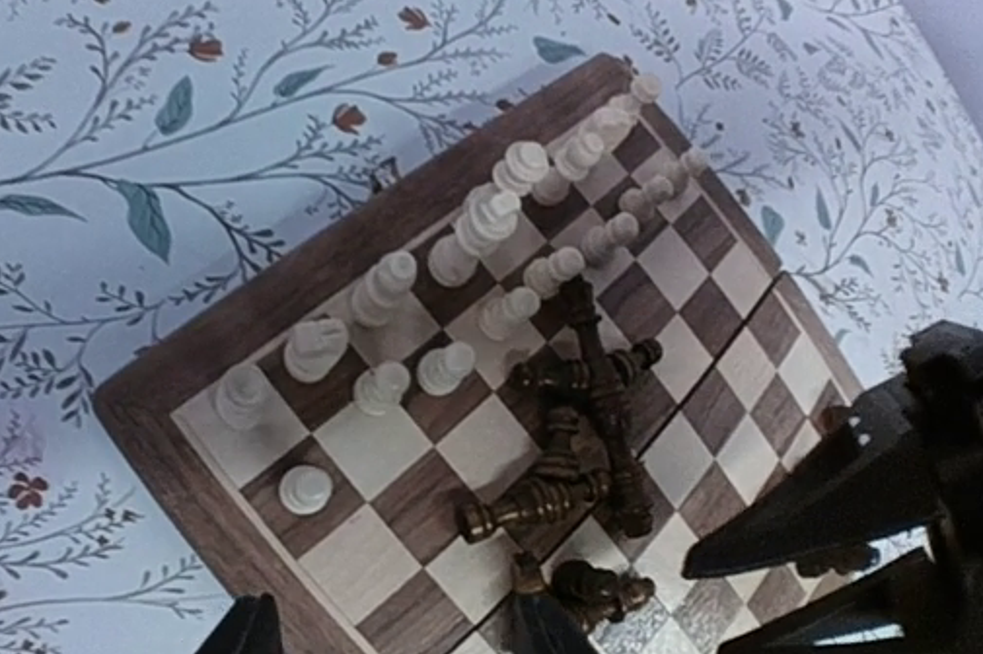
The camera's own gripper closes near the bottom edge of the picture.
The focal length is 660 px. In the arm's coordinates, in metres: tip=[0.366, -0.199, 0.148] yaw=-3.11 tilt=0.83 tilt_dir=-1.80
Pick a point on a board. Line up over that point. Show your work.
Board: at (394, 606)
Going straight down, the gripper lands at: (300, 571)
Offset right in the picture ≈ 0.032 m
Offset up in the picture ≈ -0.012 m
Picture right, in the arm's axes = (cos(yaw), sin(yaw)) = (cos(-3.11), sin(-3.11)) = (-1.000, -0.032)
Picture up, in the arm's axes = (-sin(yaw), cos(yaw)) = (0.032, -1.000)
Move = offset right * picture right + offset up * picture up = 0.032 * (-1.000, -0.032) + (-0.012) * (0.032, -1.000) = (-0.032, 0.011) m
New position = tip + move = (0.366, -0.199) + (-0.032, 0.011) = (0.334, -0.188) m
Distance to move = sqrt((-0.032)^2 + 0.011^2) = 0.034 m
Lined up already (within 0.02 m)? 0.034 >= 0.02, so no
